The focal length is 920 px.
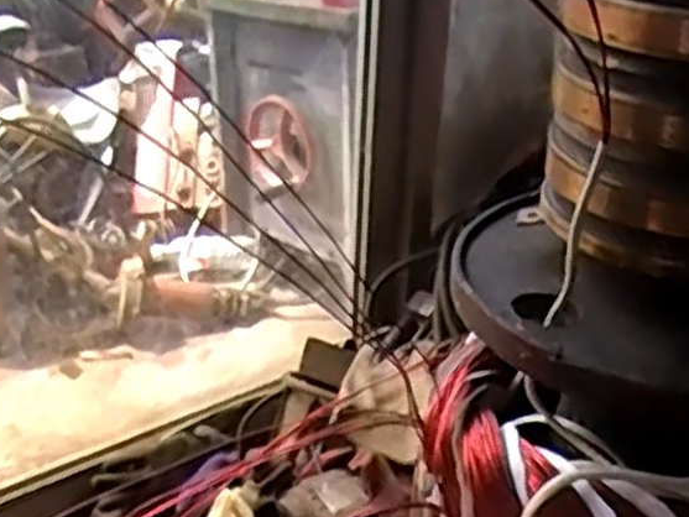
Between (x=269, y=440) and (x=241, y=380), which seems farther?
(x=241, y=380)

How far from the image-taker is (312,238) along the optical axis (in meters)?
1.70

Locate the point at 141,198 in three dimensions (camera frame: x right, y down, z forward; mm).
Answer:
(-429, -127, 1940)

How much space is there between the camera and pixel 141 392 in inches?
62.78

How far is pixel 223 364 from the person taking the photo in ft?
5.43

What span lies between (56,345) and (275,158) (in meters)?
0.61

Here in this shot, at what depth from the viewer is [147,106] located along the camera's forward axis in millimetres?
2010

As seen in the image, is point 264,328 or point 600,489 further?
point 264,328

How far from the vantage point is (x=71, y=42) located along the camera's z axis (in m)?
2.74

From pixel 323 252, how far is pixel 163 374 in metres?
0.36

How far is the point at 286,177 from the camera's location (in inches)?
65.40

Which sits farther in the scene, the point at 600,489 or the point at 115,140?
the point at 115,140

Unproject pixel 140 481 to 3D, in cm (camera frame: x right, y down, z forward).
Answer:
(-27.5, 30.1, 123.3)

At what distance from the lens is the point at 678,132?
1.263ft

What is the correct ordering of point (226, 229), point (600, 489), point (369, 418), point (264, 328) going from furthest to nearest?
point (226, 229) → point (264, 328) → point (369, 418) → point (600, 489)

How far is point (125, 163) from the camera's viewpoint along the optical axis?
191.4 cm

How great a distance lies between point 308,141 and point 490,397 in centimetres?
117.0

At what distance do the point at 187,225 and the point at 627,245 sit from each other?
1.60 meters

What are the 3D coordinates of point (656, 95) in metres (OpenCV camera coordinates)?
(0.125, -0.065, 0.377)

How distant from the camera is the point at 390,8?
49.08 inches

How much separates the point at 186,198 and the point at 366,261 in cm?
70.3

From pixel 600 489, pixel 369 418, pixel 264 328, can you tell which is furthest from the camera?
pixel 264 328

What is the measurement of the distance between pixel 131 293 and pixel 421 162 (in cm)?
61.3
